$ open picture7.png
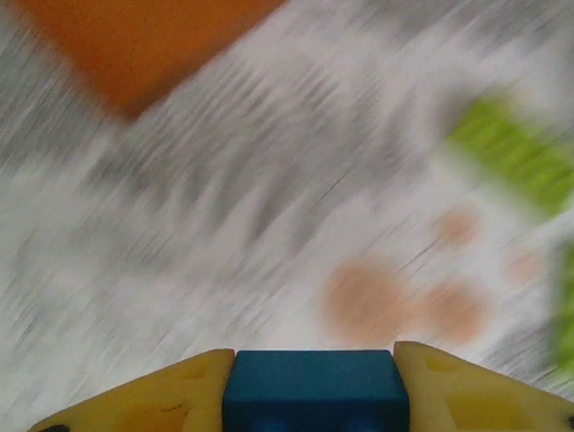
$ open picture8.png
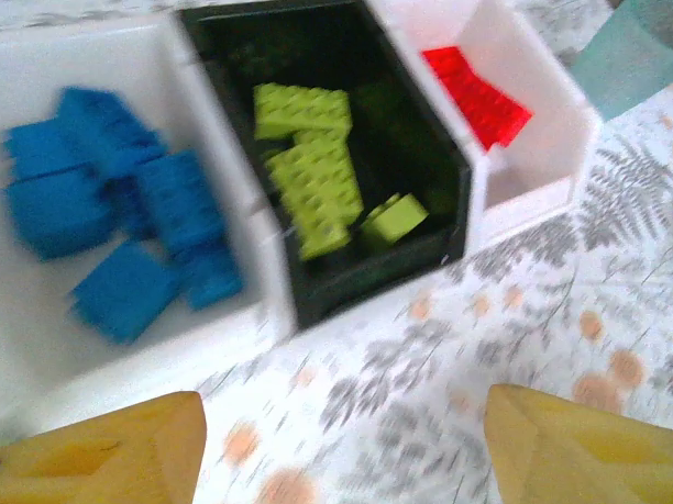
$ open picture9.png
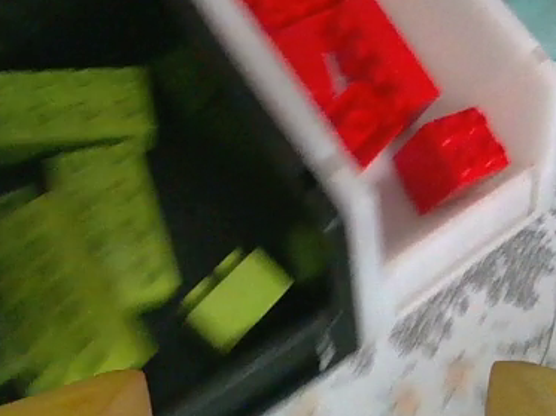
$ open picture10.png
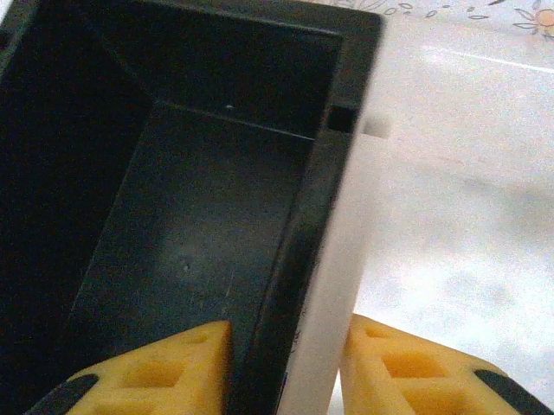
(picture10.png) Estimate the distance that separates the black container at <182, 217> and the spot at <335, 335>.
About 0.089 m.
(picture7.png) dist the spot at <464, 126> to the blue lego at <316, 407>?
Looks like 0.191 m.
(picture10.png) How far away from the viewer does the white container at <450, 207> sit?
0.154 m or so.
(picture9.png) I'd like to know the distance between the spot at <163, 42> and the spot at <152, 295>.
It comes to 0.094 m.
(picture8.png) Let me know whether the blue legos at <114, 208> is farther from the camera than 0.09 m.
yep
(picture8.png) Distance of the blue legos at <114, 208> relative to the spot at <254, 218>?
approx 0.093 m
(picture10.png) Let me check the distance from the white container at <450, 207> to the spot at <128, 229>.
That's roughly 0.144 m.
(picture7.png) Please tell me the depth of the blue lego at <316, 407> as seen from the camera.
Roughly 0.072 m from the viewpoint.
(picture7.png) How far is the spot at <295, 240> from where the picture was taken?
Looks like 0.209 m.
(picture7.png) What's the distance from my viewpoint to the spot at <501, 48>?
It's about 0.240 m away.
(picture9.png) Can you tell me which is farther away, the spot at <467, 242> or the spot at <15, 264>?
The spot at <467, 242> is further away.
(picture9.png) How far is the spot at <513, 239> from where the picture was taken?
About 0.290 m from the camera.
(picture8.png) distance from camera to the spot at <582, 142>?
0.297 m.
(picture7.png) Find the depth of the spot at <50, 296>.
Roughly 0.197 m.
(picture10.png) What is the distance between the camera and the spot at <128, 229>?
0.145 m from the camera.
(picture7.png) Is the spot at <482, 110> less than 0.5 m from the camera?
yep
